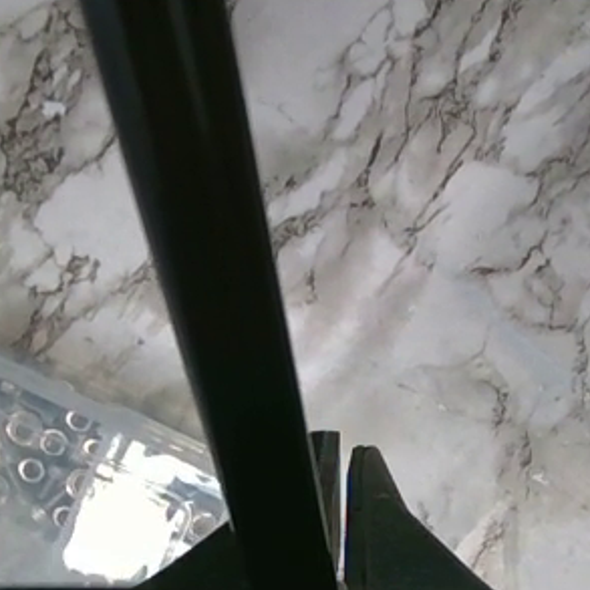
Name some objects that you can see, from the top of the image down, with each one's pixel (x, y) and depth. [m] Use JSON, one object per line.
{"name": "metal screw", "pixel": [23, 427], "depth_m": 0.293}
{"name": "metal screw", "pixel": [53, 441], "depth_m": 0.294}
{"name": "metal screw", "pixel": [31, 470], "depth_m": 0.295}

